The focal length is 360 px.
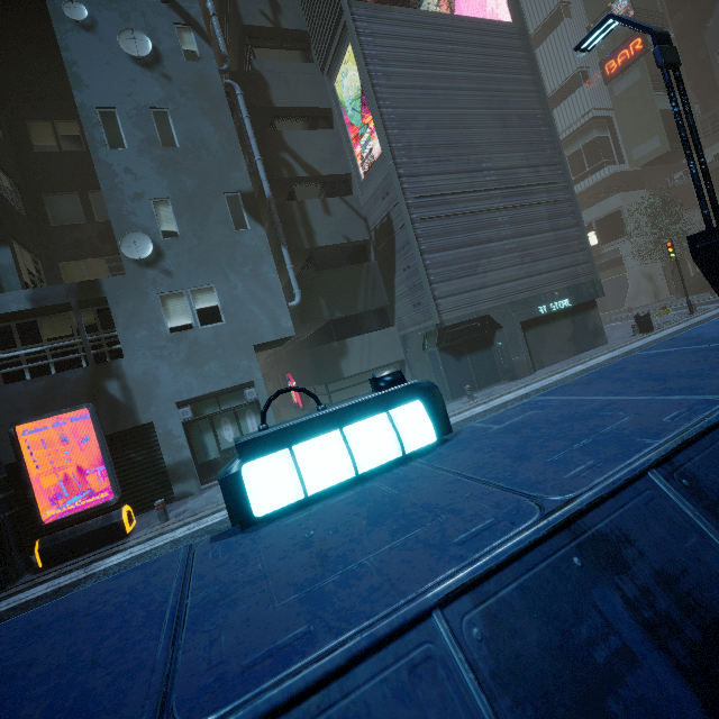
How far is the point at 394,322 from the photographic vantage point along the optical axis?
15875 mm

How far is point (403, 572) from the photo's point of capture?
3.49ft

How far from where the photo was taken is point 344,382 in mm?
15234

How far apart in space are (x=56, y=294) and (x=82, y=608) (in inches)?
468

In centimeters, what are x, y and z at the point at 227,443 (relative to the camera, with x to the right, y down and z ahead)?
(-434, 275, 1181)

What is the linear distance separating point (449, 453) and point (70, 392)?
11.8 m

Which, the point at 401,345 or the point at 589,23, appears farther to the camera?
the point at 589,23

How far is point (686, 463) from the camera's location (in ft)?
4.34

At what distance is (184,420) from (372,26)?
15.6 m

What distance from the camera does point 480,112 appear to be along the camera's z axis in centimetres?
1497

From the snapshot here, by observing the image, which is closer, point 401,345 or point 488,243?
point 488,243

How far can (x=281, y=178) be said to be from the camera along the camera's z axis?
14.6 metres

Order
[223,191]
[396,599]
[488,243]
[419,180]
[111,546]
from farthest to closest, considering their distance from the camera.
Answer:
[488,243], [419,180], [223,191], [111,546], [396,599]

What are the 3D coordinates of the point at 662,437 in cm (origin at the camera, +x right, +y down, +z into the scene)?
(121, 31, 144)

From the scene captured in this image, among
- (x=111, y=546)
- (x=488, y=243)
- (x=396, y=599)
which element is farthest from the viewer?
(x=488, y=243)

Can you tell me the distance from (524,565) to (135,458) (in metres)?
12.1

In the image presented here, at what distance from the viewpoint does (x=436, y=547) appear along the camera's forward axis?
1.14 m

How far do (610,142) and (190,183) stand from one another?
3838 cm

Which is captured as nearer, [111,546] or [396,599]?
[396,599]

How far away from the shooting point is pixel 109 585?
156 centimetres

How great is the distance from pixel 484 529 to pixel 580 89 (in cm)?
4398

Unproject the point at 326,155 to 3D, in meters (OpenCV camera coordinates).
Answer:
(-1.43, -8.77, 15.47)

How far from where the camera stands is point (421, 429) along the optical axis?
2.06 meters
